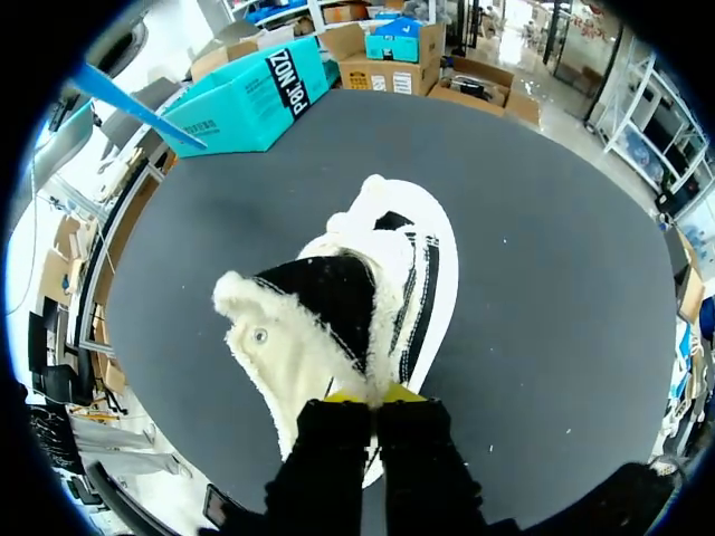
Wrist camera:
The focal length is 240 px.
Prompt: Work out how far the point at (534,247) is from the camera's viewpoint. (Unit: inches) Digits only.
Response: 8.4

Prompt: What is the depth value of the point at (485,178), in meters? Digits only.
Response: 0.248

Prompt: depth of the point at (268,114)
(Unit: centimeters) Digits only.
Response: 26.8

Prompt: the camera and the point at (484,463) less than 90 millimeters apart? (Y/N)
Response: N

